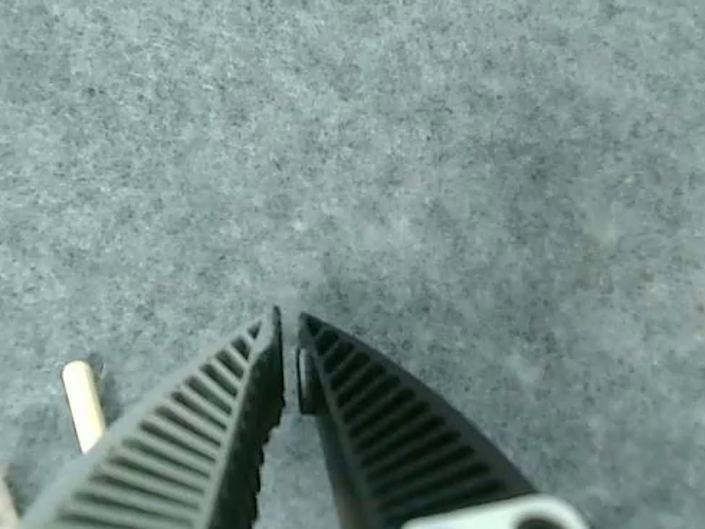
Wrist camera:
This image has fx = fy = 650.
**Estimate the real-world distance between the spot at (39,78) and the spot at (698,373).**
18.7 cm.

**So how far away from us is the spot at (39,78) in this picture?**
16.5 cm.

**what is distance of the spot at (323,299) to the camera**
16.8 cm.

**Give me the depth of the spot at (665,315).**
17.5 cm.

